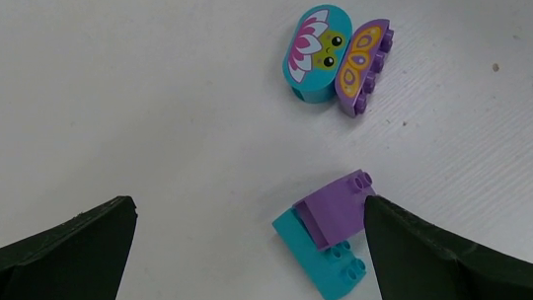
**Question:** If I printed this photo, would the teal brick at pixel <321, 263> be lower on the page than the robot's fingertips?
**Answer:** yes

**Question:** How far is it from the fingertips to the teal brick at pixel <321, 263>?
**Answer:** approx 11.1 centimetres

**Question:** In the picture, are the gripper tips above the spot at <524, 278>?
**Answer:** yes

